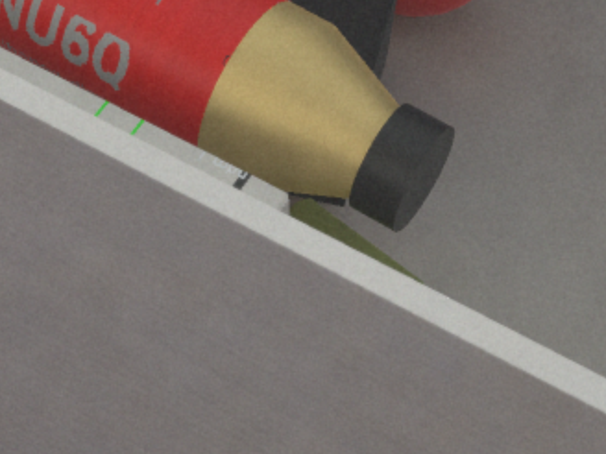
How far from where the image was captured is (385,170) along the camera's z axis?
481 millimetres

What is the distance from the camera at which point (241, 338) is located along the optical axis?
1.224 feet

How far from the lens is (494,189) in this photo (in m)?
0.594

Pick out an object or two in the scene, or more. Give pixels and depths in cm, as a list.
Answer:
- bottle [191, 48]: 48.6 cm

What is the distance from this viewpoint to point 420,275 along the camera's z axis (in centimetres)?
56.8

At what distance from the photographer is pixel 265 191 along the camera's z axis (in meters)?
0.457

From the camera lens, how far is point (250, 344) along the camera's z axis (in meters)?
0.373

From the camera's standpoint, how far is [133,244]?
37.3 centimetres
